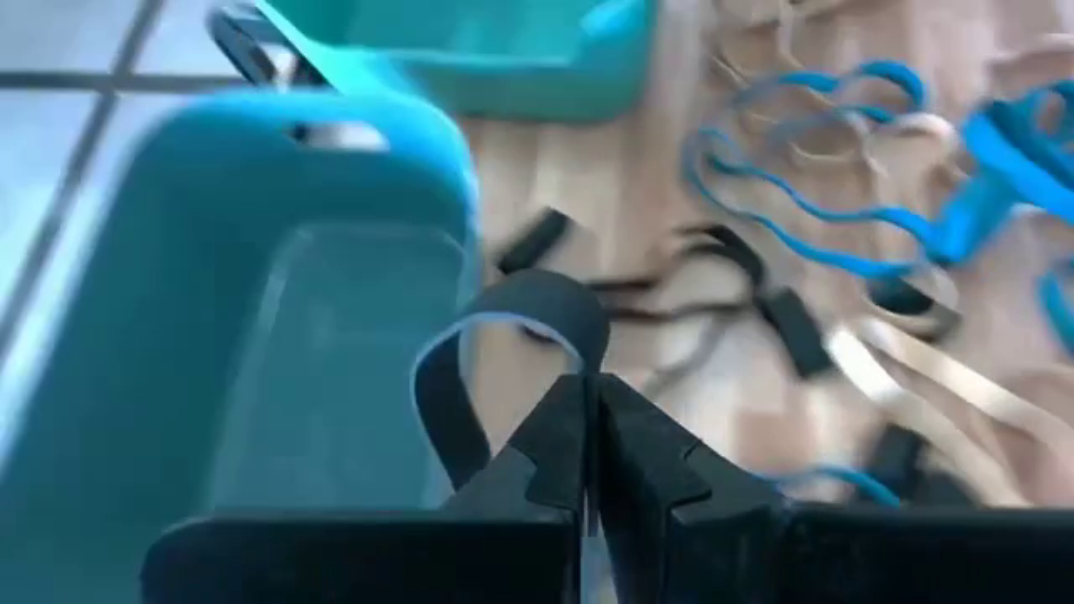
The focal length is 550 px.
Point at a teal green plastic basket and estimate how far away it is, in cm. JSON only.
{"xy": [568, 64], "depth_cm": 32.3}
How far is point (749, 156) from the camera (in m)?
0.364
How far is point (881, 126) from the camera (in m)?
0.350
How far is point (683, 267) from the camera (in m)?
0.347
